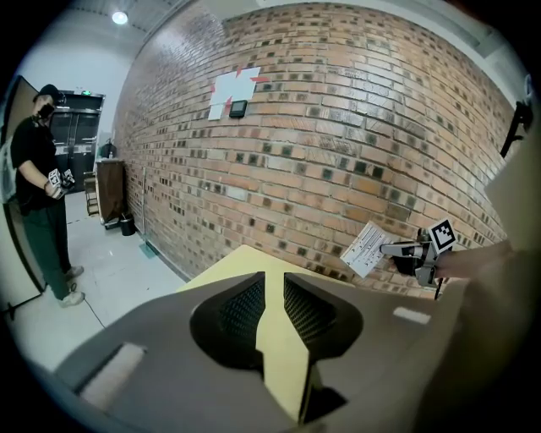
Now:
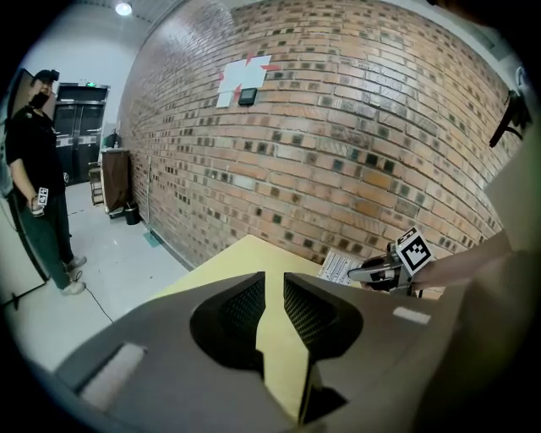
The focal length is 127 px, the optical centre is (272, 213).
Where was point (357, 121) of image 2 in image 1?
[344, 130]
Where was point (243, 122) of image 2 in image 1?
[234, 134]
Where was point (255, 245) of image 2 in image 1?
[250, 254]
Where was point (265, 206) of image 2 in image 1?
[258, 216]
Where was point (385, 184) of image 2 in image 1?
[375, 190]
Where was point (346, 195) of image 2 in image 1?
[336, 203]
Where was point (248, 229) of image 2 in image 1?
[243, 239]
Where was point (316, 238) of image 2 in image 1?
[309, 246]
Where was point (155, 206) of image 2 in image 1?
[150, 217]
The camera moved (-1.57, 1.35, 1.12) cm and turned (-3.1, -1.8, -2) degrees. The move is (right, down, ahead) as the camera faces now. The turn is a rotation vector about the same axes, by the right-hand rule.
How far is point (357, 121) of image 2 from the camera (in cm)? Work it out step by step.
In image 1: (344, 130)
Lens distortion: too large to triangulate
Depth by eye ≈ 37.0 cm
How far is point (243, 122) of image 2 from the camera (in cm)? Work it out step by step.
In image 1: (234, 134)
Lens distortion: too large to triangulate
Depth by eye ≈ 53.7 cm
